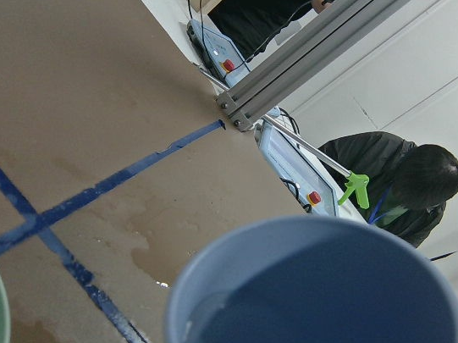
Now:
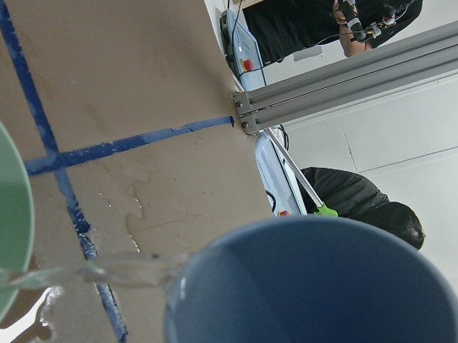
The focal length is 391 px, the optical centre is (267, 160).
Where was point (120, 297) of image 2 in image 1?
[148, 333]
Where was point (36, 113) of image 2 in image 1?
[1, 183]
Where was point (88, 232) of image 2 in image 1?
[93, 280]
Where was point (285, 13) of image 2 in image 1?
[251, 3]
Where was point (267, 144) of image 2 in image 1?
[274, 134]
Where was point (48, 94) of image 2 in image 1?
[9, 161]
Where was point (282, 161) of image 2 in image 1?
[296, 146]
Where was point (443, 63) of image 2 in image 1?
out of view
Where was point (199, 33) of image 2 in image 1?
[160, 51]
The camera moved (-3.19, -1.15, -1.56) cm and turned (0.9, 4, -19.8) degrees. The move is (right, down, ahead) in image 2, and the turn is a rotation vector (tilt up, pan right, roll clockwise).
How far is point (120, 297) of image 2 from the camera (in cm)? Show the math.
Match in image 1: (148, 333)
Lens distortion: small
Corrected for the turn = (148, 333) rotated by (-0.9, -4, 19.8) degrees = (62, 288)
Parallax in x = 62 - 120 = -58 px
Pixels from centre = 62 - 267 = -205 px
Depth = (focal length · move right - pixels from centre · move ahead) / parallax = (391 · (-3.19) - (-205) · (-1.56)) / (-58) = (-1247.29 - 319.8) / (-58) = -1567.09 / (-58) = 27.0 cm
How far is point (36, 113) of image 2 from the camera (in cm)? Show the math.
Match in image 1: (1, 183)
Lens distortion: small
Corrected for the turn = (1, 183) rotated by (-0.9, -4, 19.8) degrees = (-33, 89)
Parallax in x = -33 - 36 = -69 px
Pixels from centre = -33 - 267 = -300 px
Depth = (focal length · move right - pixels from centre · move ahead) / parallax = (391 · (-3.19) - (-300) · (-1.56)) / (-69) = (-1247.29 - 468) / (-69) = -1715.29 / (-69) = 24.9 cm
